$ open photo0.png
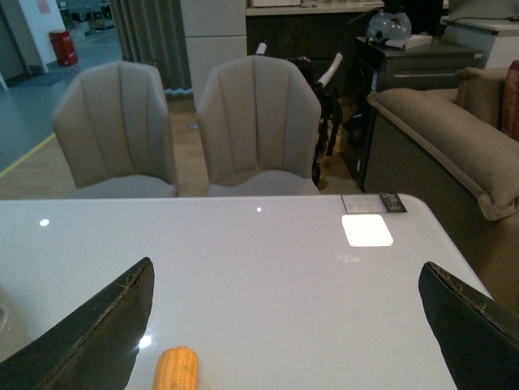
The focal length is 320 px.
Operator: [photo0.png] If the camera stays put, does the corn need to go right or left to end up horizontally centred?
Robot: Right
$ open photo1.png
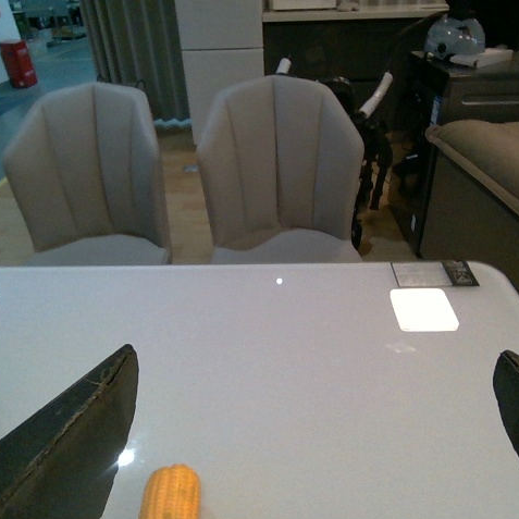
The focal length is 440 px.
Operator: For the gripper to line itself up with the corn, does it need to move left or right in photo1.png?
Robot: Left
